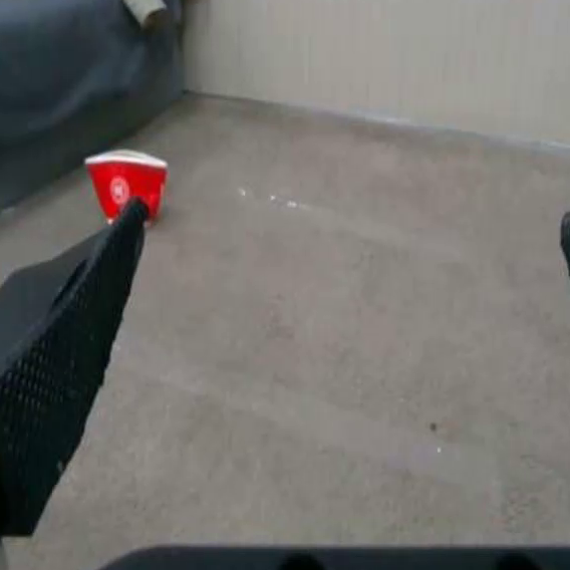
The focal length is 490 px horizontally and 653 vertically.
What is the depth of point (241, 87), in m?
1.407
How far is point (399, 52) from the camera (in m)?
1.243
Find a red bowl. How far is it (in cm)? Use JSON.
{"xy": [125, 182], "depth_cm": 88.1}
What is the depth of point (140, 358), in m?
0.674
